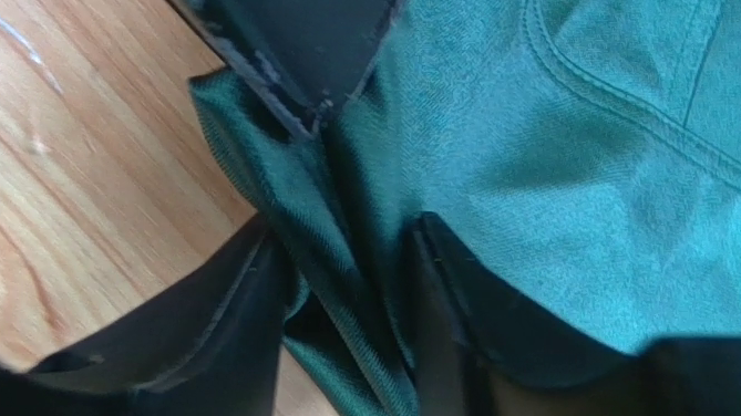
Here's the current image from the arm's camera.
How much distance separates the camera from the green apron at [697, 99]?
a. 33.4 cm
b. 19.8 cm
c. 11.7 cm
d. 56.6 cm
b
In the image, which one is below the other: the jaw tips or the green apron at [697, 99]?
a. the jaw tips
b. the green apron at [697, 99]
a
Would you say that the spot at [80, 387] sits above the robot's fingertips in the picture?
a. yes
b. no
b
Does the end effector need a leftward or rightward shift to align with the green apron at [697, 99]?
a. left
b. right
b
